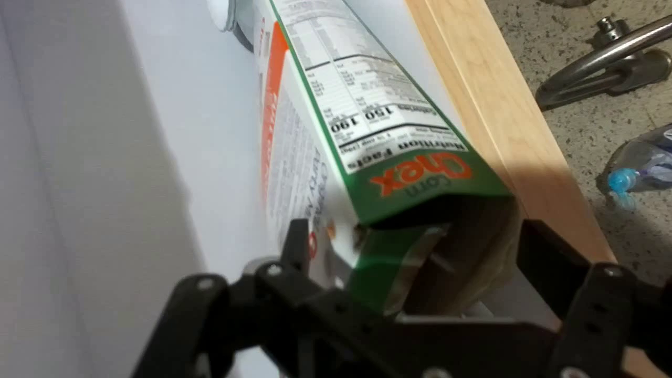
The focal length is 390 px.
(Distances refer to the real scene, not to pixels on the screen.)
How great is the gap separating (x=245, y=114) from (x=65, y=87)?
0.201 m

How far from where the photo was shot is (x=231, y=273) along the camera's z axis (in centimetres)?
43.1

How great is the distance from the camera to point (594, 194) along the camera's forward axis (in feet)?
2.079

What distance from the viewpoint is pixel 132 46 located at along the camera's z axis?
0.472 m

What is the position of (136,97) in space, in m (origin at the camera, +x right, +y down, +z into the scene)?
(-0.239, -0.109, 0.457)

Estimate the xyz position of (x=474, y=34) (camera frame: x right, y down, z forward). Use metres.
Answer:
(0.093, -0.106, 0.263)

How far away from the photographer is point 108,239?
40.6cm

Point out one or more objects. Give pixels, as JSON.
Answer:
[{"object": "box", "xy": [391, 112]}]

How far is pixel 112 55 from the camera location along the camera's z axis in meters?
0.463

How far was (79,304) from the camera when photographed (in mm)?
382

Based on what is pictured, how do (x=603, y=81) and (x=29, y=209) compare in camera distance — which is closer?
(x=29, y=209)

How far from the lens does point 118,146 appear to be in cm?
43.6

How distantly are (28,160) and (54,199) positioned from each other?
0.047 meters

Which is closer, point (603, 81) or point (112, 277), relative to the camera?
point (112, 277)

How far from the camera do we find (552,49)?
2.298 ft

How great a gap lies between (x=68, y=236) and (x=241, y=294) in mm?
379

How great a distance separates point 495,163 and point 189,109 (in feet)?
1.216

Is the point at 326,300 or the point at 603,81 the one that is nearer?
the point at 326,300
